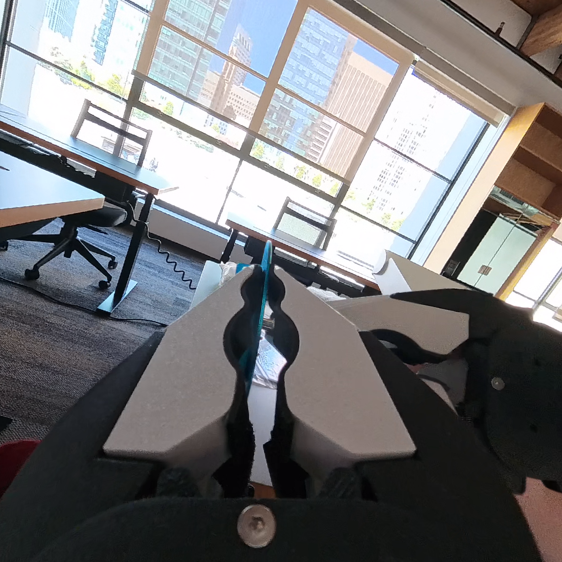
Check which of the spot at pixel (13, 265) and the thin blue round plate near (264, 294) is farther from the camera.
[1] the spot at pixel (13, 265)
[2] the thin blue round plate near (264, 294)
1
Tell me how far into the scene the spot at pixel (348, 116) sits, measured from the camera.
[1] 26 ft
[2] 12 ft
2
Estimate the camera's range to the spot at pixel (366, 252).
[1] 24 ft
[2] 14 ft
2
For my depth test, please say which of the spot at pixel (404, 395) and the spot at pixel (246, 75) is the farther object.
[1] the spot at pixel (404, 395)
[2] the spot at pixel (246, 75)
2
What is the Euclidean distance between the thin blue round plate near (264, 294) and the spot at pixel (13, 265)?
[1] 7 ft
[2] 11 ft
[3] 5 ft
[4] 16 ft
1
